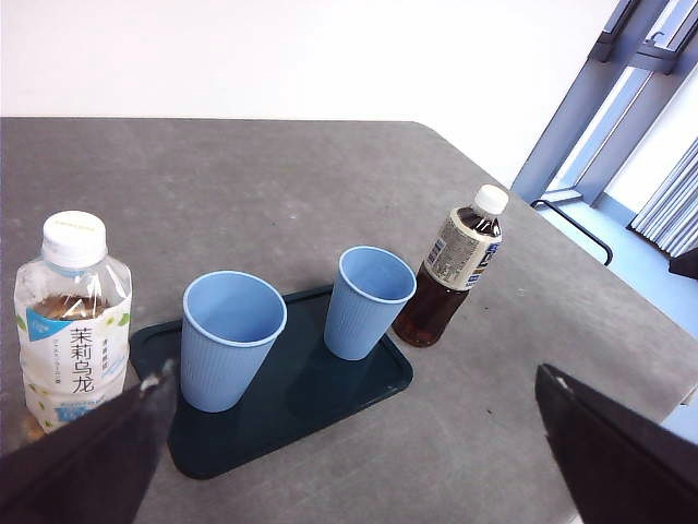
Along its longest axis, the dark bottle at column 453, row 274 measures 8 in.
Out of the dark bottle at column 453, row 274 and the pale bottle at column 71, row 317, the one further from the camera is the dark bottle.
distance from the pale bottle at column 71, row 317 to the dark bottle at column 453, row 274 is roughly 15 in
